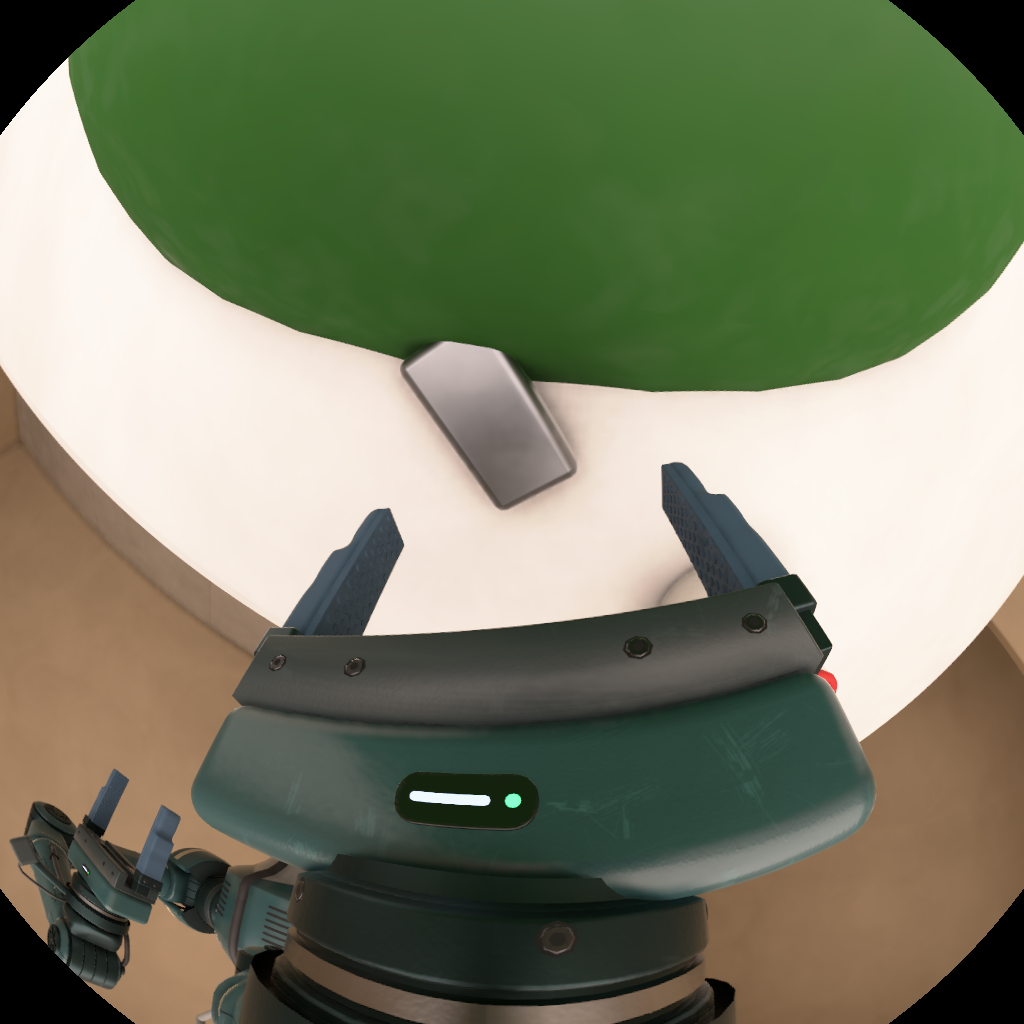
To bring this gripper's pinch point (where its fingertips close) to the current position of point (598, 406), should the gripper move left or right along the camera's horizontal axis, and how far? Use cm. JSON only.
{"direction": "right", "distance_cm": 4.1}

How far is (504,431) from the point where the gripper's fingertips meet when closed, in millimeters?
46

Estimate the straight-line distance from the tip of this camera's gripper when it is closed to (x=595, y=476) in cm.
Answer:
7.8

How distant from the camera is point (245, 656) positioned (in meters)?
1.609

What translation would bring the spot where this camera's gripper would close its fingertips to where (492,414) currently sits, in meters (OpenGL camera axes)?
(-0.014, 0.044, -0.023)

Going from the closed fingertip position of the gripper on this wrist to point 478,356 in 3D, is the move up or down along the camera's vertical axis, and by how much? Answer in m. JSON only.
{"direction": "up", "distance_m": 0.068}

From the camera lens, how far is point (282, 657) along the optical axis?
0.067 metres

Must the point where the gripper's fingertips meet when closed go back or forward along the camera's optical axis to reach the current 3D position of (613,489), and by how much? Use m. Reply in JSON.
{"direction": "forward", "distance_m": 0.066}

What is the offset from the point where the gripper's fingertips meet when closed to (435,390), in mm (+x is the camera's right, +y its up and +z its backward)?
(-41, 55, -18)

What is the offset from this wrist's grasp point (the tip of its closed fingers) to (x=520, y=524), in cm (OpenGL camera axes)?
(0.0, -1.0, -8.1)

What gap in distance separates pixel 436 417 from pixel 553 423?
0.057 m

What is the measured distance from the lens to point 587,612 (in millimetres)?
269

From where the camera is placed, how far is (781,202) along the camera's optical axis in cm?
6.0

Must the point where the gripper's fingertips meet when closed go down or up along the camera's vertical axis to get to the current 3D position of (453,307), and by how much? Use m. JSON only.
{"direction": "up", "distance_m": 0.076}

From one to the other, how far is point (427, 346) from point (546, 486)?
0.090 m

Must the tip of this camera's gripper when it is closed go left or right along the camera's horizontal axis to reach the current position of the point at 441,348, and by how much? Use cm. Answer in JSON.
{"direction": "left", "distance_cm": 3.7}

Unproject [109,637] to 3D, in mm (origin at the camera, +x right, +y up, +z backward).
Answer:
(-2033, -634, -1083)

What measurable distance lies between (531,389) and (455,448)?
4.7cm

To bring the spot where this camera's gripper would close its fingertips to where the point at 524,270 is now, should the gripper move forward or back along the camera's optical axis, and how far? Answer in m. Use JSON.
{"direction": "back", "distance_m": 0.047}

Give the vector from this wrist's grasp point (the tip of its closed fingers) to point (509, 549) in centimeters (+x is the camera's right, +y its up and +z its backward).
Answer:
(-0.7, -2.6, -9.1)
